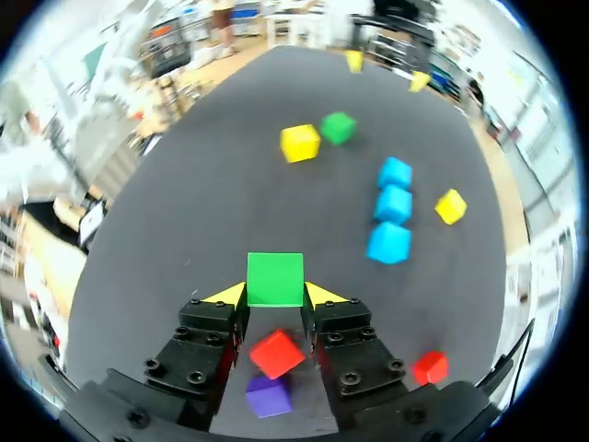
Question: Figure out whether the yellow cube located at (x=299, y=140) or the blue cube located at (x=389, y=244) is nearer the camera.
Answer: the blue cube

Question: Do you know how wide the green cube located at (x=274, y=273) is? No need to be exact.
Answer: around 0.03 meters

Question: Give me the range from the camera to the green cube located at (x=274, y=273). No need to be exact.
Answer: around 0.11 meters

